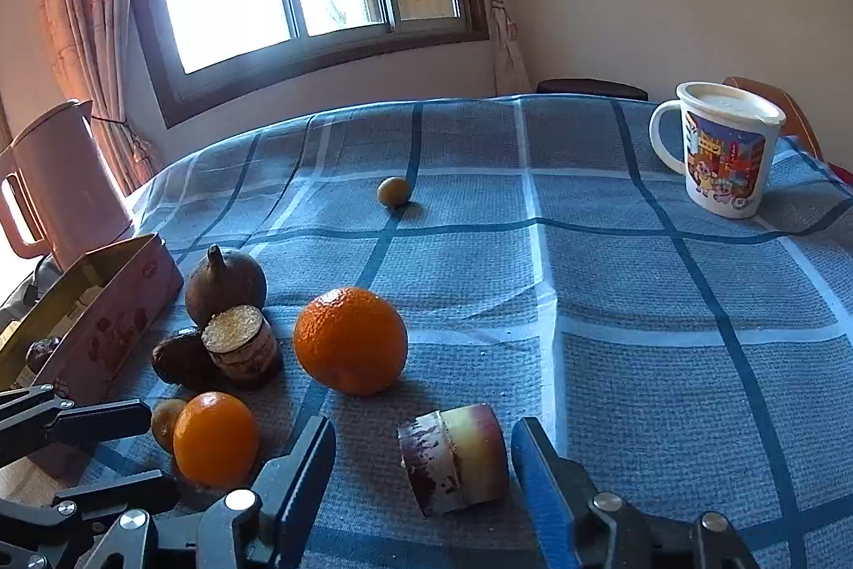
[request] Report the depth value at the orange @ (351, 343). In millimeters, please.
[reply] It's 142 mm away.
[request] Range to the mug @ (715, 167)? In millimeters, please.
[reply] Roughly 217 mm.
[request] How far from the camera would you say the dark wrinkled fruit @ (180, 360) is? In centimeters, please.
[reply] Close to 16.7 cm.
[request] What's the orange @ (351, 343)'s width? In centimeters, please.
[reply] I'd say 4.6 cm.
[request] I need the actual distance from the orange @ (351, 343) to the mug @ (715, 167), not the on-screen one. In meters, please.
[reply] 0.295 m
